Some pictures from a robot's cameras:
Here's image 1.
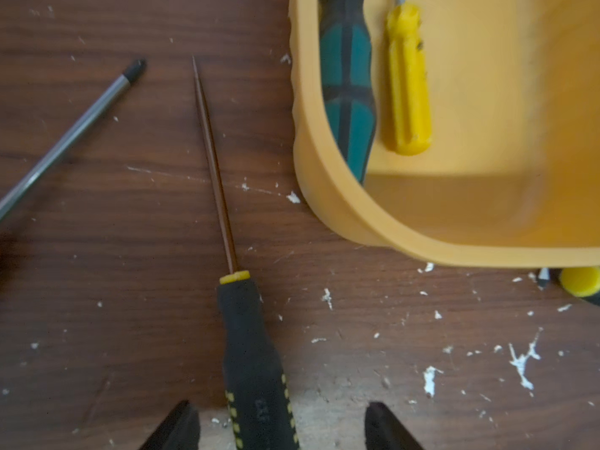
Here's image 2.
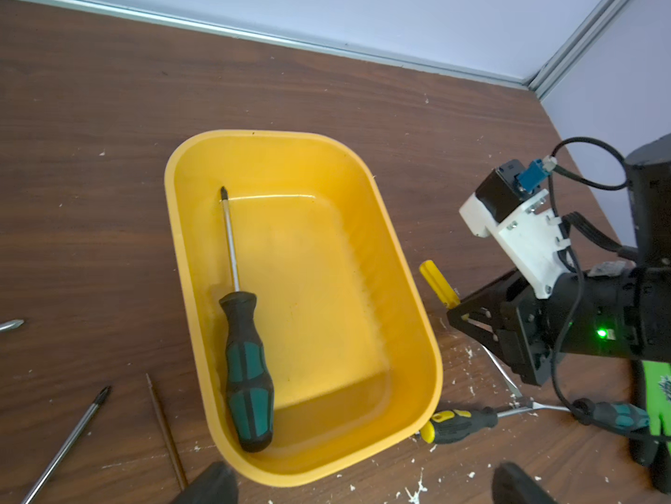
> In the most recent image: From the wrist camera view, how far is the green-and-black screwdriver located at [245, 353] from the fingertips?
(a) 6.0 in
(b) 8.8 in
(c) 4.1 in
a
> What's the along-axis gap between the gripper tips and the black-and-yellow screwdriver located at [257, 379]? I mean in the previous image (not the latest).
0.5 in
